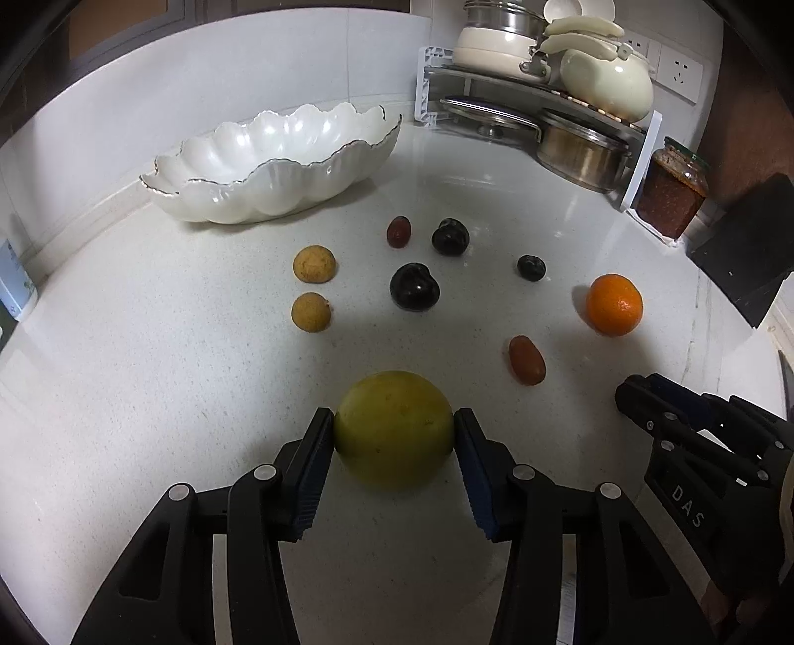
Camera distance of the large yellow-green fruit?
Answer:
approximately 0.094 m
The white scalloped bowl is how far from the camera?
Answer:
approximately 0.170 m
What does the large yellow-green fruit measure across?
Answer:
approximately 0.041 m
